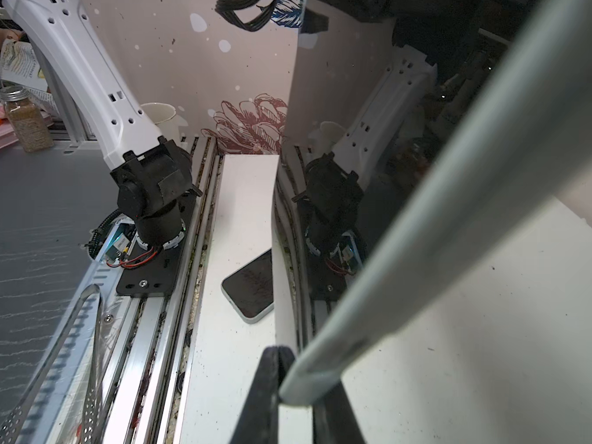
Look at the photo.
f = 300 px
Relative to the end effector, the phone near column 246, row 287 falls on the left.
The fingertips would come level with the phone near column 246, row 287 after a forward move of 24.6cm.
